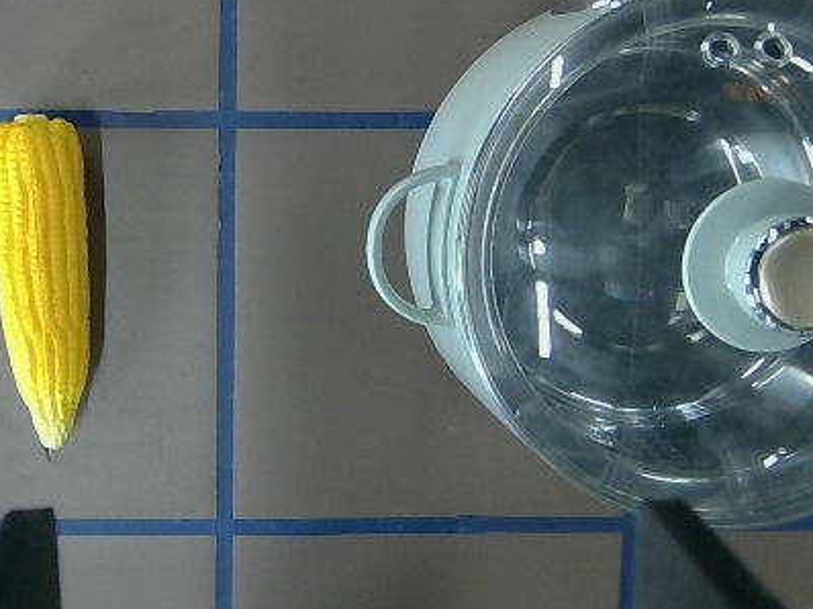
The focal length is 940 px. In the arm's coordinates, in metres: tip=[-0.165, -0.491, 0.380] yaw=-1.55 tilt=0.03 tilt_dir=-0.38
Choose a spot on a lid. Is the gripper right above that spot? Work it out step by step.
Lid: pixel (724, 254)
Spot straight below the gripper: (279, 236)
Offset right in the image ≈ 0.169 m
Offset up in the image ≈ 0.012 m
Image right, in the arm's axes = (cos(yaw), sin(yaw)) = (cos(-1.55), sin(-1.55)) = (0.021, -1.000)
Image up, in the arm's axes = (-sin(yaw), cos(yaw)) = (1.000, 0.021)
Move = offset right × image right + offset up × image up = 0.169 × (0.021, -1.000) + 0.012 × (1.000, 0.021) = (0.016, -0.169) m
New position = tip + move = (-0.165, -0.491) + (0.016, -0.169) = (-0.149, -0.660) m
Distance to move = √(0.016² + (-0.169)²) = 0.170 m
Lined up (within 0.02 m)? 0.170 ≥ 0.02, so no
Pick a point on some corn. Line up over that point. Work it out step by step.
Corn: pixel (35, 154)
Spot straight below the gripper: (279, 236)
Offset right in the image ≈ -0.127 m
Offset up in the image ≈ 0.051 m
Image right, in the arm's axes = (cos(yaw), sin(yaw)) = (cos(-1.55), sin(-1.55)) = (0.021, -1.000)
Image up, in the arm's axes = (-sin(yaw), cos(yaw)) = (1.000, 0.021)
Move = offset right × image right + offset up × image up = -0.127 × (0.021, -1.000) + 0.051 × (1.000, 0.021) = (0.048, 0.128) m
New position = tip + move = (-0.165, -0.491) + (0.048, 0.128) = (-0.117, -0.363) m
Distance to move = √(0.048² + 0.128²) = 0.137 m
Lined up to begin with (within 0.02 m)? 0.137 ≥ 0.02, so no
